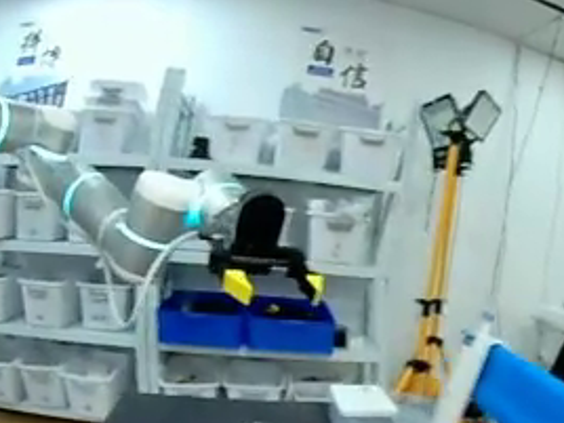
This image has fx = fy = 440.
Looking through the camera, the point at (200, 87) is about 2.6 m away.
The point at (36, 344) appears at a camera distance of 2.3 m.
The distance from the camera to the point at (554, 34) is 2.4 m.
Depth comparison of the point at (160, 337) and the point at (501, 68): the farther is the point at (501, 68).
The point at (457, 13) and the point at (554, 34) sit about 0.7 m from each other.
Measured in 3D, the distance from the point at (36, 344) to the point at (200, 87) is 1.7 m.
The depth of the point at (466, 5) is 2.4 m.
